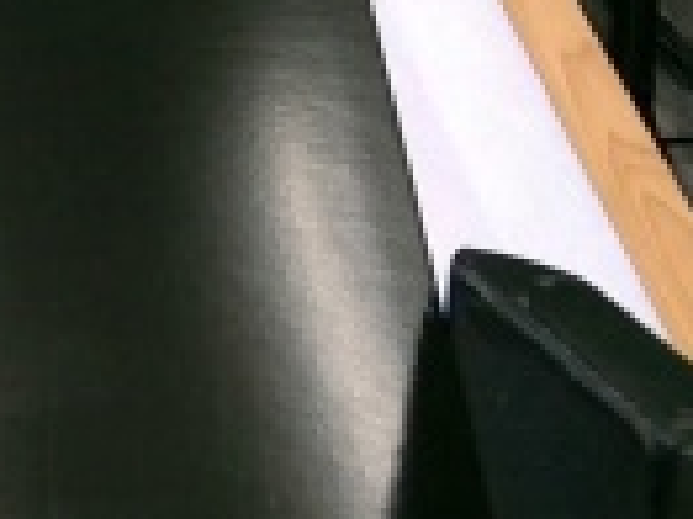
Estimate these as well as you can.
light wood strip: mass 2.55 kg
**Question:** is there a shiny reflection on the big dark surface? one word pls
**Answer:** Yes

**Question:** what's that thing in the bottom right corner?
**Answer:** a black gripper finger

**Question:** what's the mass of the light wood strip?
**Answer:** The light wood strip has a mass of 2.55 kg.

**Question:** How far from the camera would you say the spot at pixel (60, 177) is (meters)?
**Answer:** around 0.09 m

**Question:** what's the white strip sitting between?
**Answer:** The white strip is between the large black surface and the light wood edge.

